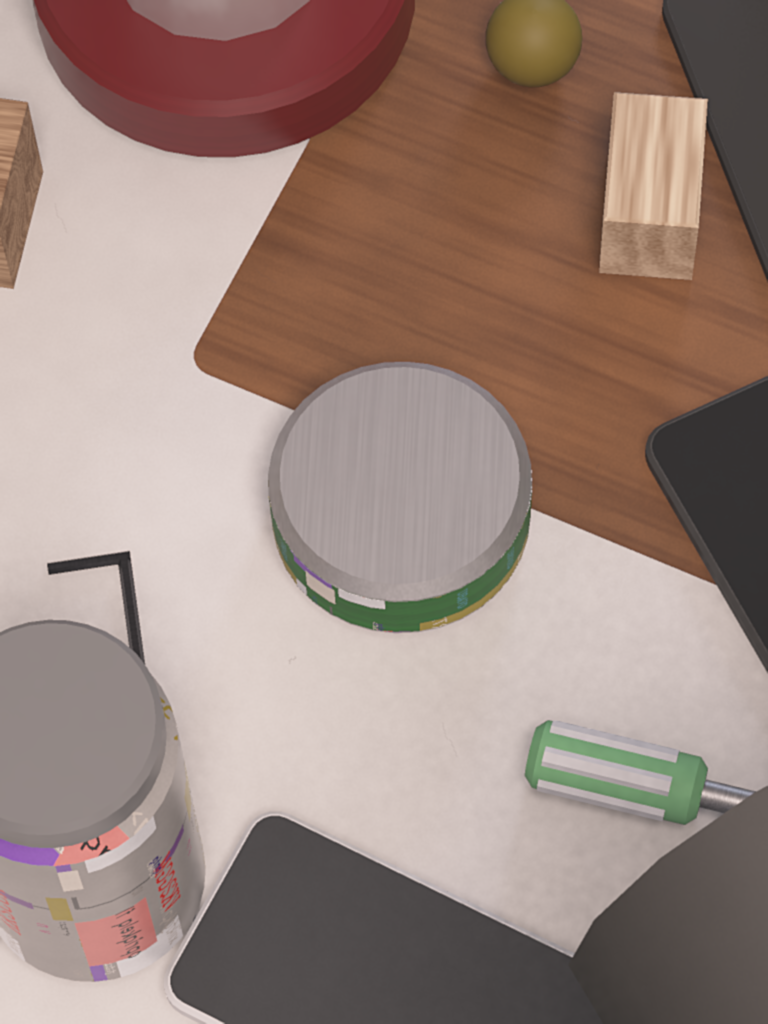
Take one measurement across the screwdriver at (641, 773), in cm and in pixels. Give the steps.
Real span ≈ 2.3 cm
Opposite edges: (631, 813), (649, 743)
Span in pixels = √((649 − 631)² + (813 − 743)²) = 72 px
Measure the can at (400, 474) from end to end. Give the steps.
Real span ≈ 8.8 cm
Opposite edges: (400, 362), (400, 632)
Span in pixels = 632 − 362 = 270 px
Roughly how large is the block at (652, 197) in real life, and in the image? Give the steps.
Real span ≈ 6.0 cm
Opposite edges: (646, 275), (660, 96)
Span in pixels = √((660 − 646)² + (275 − 96)²) = 180 px
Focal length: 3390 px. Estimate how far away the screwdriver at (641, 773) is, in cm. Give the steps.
Depth = focal length × real span ÷ span in pixels = 3390 × 2.3 ÷ 72 = 108.3 cm
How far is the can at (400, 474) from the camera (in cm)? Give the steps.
Depth = focal length × real span ÷ span in pixels = 3390 × 8.8 ÷ 270 = 110.5 cm
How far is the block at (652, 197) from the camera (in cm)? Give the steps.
Depth = focal length × real span ÷ span in pixels = 3390 × 6.0 ÷ 180 = 113.0 cm
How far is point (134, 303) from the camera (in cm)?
115.6
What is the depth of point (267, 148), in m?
1.172
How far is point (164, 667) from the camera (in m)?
1.100
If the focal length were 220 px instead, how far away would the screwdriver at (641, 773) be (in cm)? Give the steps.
Depth = focal length × real span ÷ span in pixels = 220 × 2.3 ÷ 72 = 7.0 cm
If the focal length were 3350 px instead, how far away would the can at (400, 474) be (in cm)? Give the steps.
Depth = focal length × real span ÷ span in pixels = 3350 × 8.8 ÷ 270 = 109.2 cm
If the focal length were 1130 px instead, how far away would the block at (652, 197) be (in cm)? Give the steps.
Depth = focal length × real span ÷ span in pixels = 1130 × 6.0 ÷ 180 = 37.7 cm
